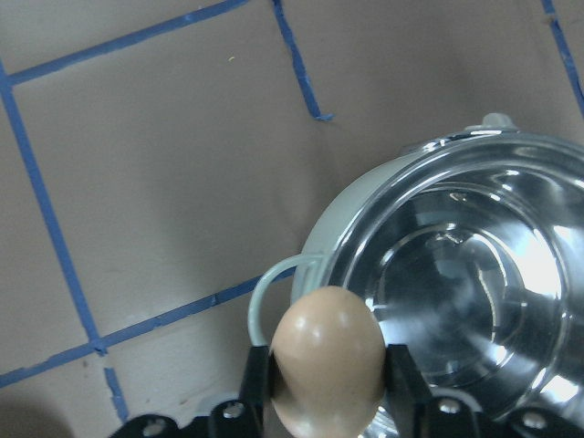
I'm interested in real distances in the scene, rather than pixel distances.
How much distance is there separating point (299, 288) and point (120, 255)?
5.97 inches

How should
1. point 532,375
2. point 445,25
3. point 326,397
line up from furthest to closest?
point 445,25 → point 532,375 → point 326,397

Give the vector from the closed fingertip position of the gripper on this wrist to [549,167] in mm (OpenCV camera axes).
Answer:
(143, -90, 97)

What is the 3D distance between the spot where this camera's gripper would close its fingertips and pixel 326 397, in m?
0.022

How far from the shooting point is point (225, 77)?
0.353 meters

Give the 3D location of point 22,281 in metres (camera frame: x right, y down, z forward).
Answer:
(-0.219, 0.051, 0.336)

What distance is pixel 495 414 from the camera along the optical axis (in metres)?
0.305

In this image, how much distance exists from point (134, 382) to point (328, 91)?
29.0cm

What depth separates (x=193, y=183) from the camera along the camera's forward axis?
1.145 feet

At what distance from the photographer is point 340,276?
0.239 m

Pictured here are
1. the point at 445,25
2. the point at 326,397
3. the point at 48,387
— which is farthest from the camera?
the point at 445,25

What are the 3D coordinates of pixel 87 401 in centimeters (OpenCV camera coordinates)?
(-16.8, 14.8, 33.8)

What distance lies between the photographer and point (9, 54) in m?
0.339

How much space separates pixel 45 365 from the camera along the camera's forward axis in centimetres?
33.6

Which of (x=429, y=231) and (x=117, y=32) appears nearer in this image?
(x=429, y=231)

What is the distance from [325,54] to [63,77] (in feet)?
0.709

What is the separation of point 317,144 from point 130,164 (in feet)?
0.509

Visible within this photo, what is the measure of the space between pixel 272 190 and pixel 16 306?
8.83 inches

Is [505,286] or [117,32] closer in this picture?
[505,286]

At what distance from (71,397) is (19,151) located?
0.664ft

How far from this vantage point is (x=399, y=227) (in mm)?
317

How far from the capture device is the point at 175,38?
350mm

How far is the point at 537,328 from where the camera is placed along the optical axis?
1.026ft

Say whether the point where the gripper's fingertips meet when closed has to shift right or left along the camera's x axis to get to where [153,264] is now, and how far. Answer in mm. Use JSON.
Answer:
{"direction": "left", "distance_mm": 128}

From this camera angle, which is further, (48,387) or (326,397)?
(48,387)

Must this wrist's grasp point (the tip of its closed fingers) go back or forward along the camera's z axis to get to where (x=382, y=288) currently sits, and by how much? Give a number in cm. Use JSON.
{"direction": "forward", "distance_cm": 16.6}

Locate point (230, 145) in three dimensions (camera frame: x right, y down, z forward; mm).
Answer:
(-55, -61, 352)
